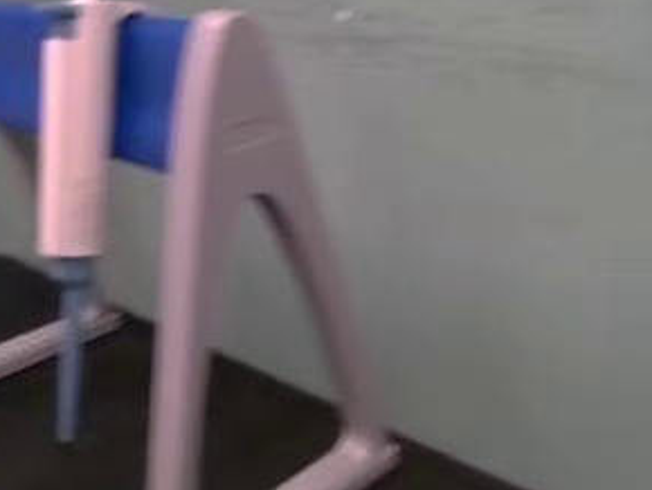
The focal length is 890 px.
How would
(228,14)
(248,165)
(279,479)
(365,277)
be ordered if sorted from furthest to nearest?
1. (365,277)
2. (279,479)
3. (248,165)
4. (228,14)

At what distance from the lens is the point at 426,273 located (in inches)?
33.49

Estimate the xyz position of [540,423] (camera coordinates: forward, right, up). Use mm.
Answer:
(823, 195, -163)

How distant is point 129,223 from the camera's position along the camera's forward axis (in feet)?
3.881

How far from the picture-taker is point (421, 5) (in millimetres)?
744

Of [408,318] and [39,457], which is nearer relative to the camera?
[39,457]

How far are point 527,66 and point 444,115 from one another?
0.095m

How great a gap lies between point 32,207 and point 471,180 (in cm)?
90.5

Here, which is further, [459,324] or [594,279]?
[459,324]

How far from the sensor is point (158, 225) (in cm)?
113.4

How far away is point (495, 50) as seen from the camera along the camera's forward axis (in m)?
0.710

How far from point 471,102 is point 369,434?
344 millimetres

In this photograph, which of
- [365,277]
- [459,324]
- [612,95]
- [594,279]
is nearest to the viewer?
[612,95]

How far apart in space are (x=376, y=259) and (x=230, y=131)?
527mm

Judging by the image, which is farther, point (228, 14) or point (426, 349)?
point (426, 349)

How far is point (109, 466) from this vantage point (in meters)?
0.535

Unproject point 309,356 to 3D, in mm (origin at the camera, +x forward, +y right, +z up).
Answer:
(1008, -20, -125)

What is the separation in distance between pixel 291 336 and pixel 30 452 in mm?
490

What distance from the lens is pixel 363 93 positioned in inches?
32.42

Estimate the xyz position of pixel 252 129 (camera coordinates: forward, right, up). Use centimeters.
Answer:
(38.4, -3.2, 5.1)

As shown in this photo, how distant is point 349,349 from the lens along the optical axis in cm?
47.3

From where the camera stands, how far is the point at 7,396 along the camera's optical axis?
612 mm

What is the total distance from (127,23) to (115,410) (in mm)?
284
